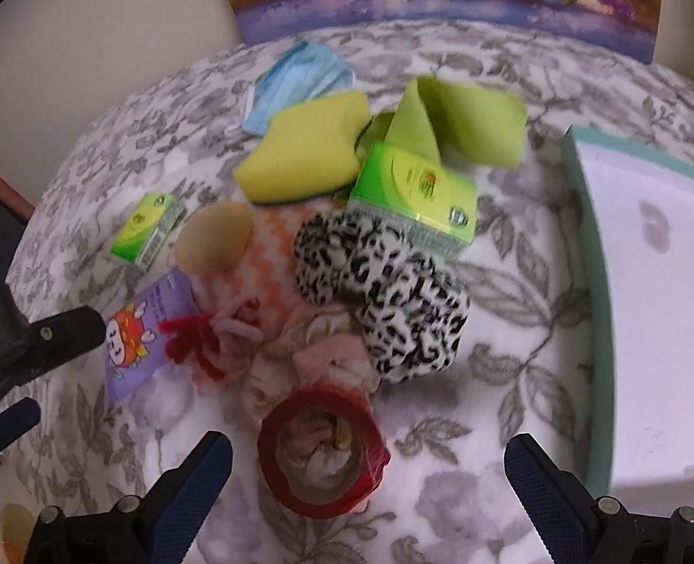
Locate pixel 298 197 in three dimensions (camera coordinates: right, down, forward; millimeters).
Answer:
(-29, -50, 190)

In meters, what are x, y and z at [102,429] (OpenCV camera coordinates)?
(-0.195, 0.104, 0.187)

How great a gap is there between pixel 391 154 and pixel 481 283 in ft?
0.274

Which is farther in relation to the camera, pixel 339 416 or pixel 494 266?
pixel 494 266

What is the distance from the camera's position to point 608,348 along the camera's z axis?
111mm

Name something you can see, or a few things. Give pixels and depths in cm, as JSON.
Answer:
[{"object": "purple packet", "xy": [145, 330], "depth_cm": 17.7}, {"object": "red tape roll", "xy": [322, 456], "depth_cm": 13.0}]

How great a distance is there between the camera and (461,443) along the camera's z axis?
0.437ft

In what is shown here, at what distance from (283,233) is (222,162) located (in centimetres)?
13.9

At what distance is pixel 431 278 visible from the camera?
14.0cm

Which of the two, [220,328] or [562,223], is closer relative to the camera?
[220,328]

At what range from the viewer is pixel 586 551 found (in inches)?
1.58

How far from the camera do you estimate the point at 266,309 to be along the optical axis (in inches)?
6.61

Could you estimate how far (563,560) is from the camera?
0.047 metres

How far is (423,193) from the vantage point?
0.514 feet

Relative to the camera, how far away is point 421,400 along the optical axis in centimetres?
14.7

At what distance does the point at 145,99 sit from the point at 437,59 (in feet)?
1.629

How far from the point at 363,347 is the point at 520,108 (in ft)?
0.448

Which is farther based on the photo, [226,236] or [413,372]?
[226,236]
